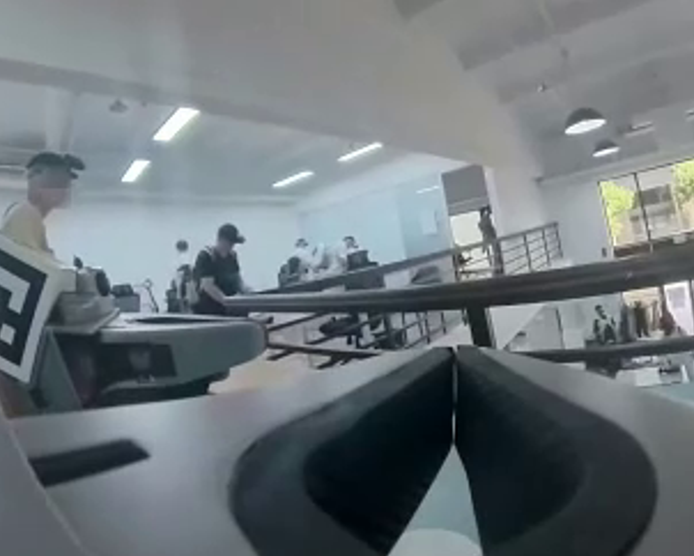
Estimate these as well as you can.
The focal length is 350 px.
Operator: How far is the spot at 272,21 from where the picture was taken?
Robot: 215.8 centimetres
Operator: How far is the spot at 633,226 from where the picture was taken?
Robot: 502.7 centimetres
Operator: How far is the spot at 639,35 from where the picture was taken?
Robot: 282.1 centimetres
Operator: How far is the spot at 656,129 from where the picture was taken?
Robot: 407.6 centimetres
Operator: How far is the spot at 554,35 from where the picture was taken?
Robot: 307.0 centimetres
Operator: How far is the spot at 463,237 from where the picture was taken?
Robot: 536.1 centimetres
